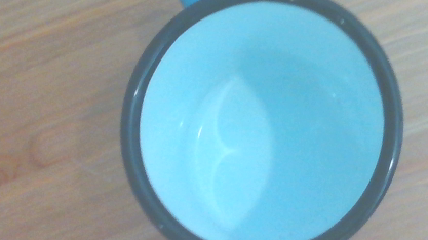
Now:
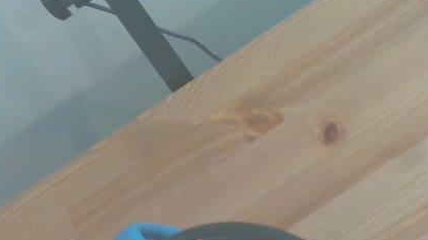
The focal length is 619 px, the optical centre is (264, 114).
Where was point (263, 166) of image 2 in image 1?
out of view
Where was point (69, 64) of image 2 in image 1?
out of view
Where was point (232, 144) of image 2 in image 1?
out of view
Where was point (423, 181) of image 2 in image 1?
out of view
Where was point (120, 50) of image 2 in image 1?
out of view
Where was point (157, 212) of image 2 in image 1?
out of view
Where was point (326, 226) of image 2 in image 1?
out of view
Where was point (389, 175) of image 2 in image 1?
out of view
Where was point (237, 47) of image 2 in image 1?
out of view
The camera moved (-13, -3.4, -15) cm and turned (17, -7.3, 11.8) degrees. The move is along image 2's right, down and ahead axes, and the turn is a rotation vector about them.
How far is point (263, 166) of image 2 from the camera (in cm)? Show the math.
Match in image 1: out of view, so can't triangulate
Depth ≈ 50.2 cm
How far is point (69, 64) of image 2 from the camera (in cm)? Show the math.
Match in image 1: out of view, so can't triangulate
Depth ≈ 88.4 cm
